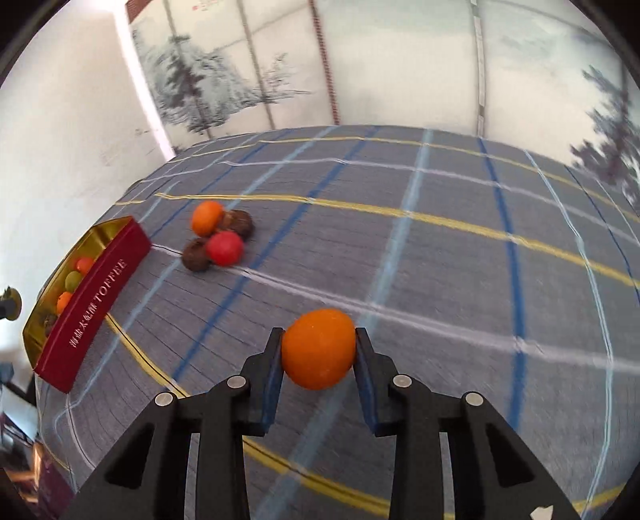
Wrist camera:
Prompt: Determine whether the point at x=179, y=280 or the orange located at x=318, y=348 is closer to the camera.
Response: Going with the orange located at x=318, y=348.

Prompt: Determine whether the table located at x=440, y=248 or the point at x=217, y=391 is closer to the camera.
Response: Going with the point at x=217, y=391.

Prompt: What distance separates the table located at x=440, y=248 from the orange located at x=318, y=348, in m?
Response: About 0.134 metres.

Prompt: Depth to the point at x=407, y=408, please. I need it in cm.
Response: Somewhere near 6.6 centimetres.

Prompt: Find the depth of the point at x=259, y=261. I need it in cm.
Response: About 20.6 centimetres.

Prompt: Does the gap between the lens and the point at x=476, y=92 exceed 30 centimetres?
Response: yes

